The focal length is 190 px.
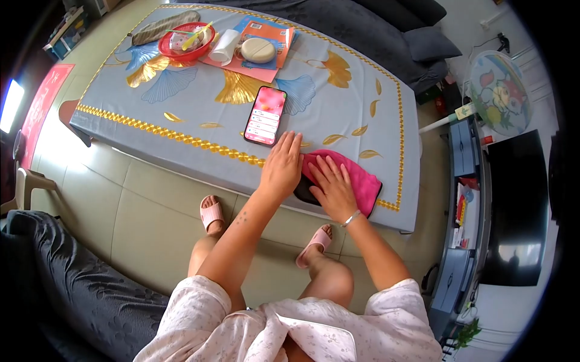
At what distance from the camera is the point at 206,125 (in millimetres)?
409

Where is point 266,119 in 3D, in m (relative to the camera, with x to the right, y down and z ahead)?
(-0.037, -0.143, 0.436)

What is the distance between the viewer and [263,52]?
1.435 ft

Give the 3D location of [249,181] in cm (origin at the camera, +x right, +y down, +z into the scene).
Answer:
(-7.4, 0.7, 42.3)

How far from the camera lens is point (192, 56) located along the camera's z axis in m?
0.392

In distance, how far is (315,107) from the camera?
0.489 metres

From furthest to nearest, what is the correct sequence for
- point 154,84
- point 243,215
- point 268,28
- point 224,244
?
point 268,28 > point 154,84 > point 243,215 > point 224,244

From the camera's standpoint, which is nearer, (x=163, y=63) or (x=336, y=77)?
(x=163, y=63)

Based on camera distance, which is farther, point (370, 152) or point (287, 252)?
point (287, 252)

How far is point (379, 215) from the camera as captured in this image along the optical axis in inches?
19.59

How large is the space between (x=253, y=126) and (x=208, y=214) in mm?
498

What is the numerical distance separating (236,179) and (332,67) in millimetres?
485

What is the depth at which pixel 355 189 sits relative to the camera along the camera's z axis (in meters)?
0.473

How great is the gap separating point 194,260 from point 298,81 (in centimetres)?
54.1

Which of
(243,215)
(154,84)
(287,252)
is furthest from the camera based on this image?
(287,252)

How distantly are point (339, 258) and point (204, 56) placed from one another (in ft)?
3.638

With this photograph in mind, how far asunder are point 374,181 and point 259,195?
33.6cm

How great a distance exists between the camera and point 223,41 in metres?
0.407

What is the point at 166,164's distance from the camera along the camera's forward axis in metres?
0.386

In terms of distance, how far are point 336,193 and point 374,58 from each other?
1.075 metres

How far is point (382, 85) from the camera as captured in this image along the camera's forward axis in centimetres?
59.7

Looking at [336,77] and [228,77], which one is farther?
[336,77]

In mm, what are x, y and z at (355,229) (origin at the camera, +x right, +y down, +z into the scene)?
(166, 116, 384)
